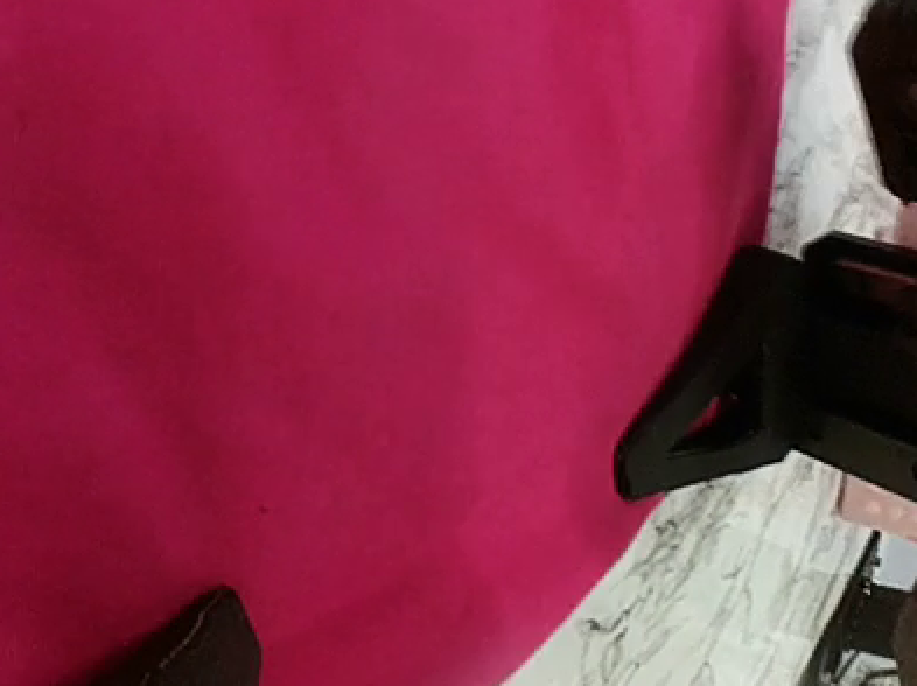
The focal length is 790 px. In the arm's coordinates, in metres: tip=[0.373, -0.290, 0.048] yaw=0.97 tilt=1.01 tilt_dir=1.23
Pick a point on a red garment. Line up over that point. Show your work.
Red garment: pixel (297, 33)
Where the gripper would land: (372, 555)
Gap right in the picture ≈ -0.005 m
Gap up in the picture ≈ 0.079 m
Picture right, in the arm's axes = (cos(yaw), sin(yaw)) = (cos(0.97), sin(0.97)) = (0.565, 0.825)
Picture up, in the arm's axes = (-sin(yaw), cos(yaw)) = (-0.825, 0.565)
Move = gap right * picture right + gap up * picture up = -0.005 * (0.565, 0.825) + 0.079 * (-0.825, 0.565) = (-0.068, 0.041) m
Goal = tip + move = (0.373, -0.290) + (-0.068, 0.041) = (0.305, -0.249) m
Length of the move = sqrt((-0.068)^2 + 0.041^2) = 0.079 m
Lined up before moving (within 0.02 m)? 0.079 >= 0.02, so no
